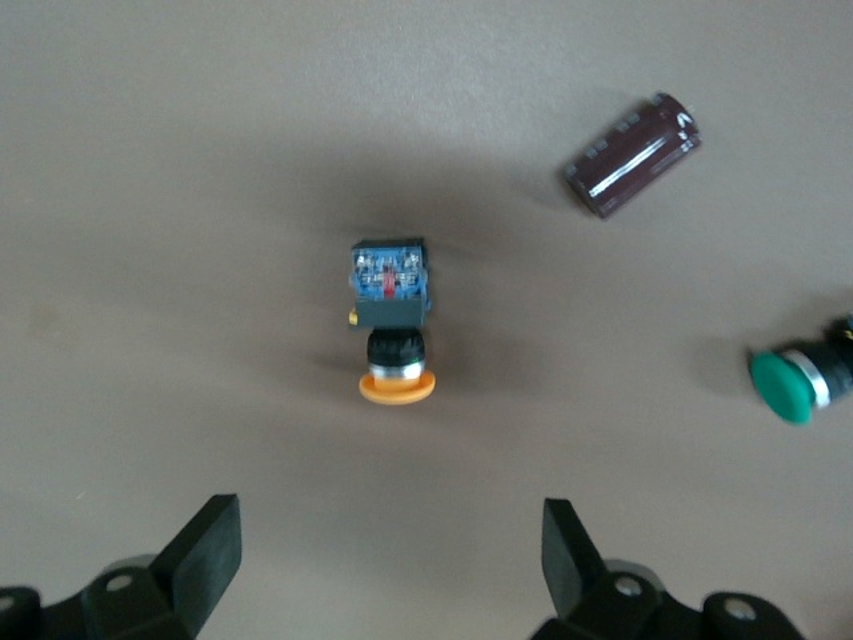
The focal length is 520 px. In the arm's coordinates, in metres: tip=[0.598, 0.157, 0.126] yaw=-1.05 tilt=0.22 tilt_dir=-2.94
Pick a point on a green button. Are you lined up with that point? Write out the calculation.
Green button: at (783, 386)
Spot straight below the gripper: (419, 376)
Gap right in the picture ≈ 0.181 m
Gap up in the picture ≈ -0.005 m
Picture right, in the arm's axes = (cos(yaw), sin(yaw)) = (cos(-1.05), sin(-1.05)) = (0.498, -0.867)
Picture up, in the arm's axes = (-sin(yaw), cos(yaw)) = (0.867, 0.498)
Move = gap right × picture right + gap up × picture up = 0.181 × (0.498, -0.867) + (-0.005) × (0.867, 0.498) = (0.086, -0.159) m
New position = tip + move = (0.598, 0.157) + (0.086, -0.159) = (0.684, -0.002) m
Length of the move = √(0.086² + (-0.159)²) = 0.181 m
Lined up (within 0.02 m)? 0.181 ≥ 0.02, so no
